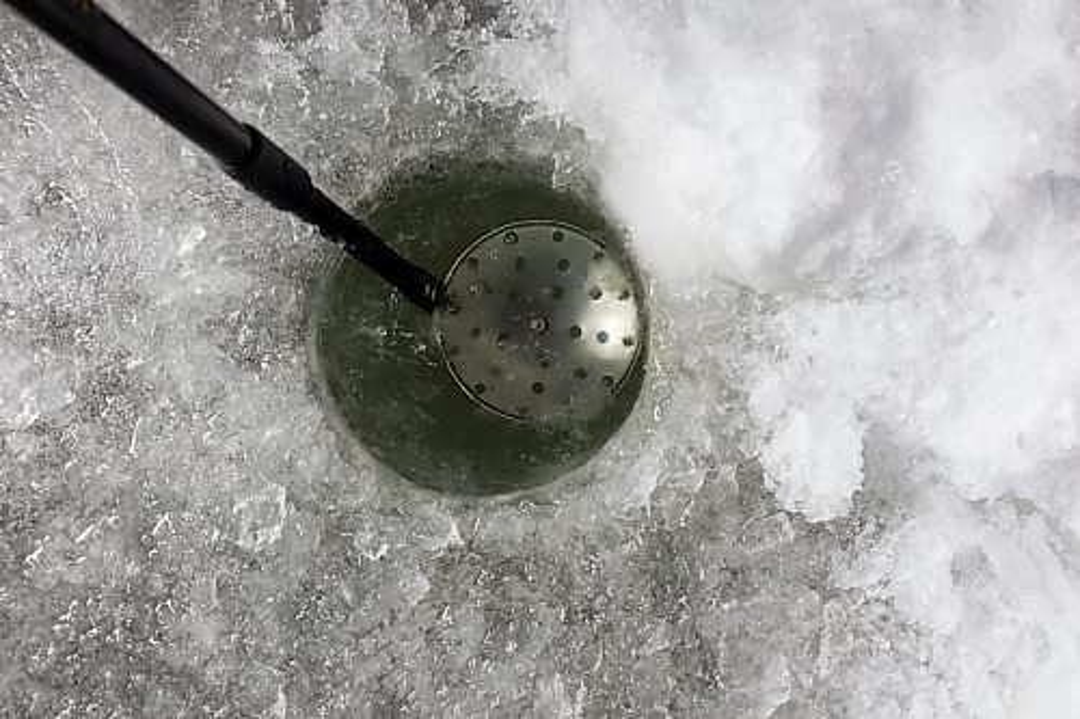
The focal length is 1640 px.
The perforated metal scoop measures 125 millimetres across.
The camera is separated from the perforated metal scoop by 998 millimetres.
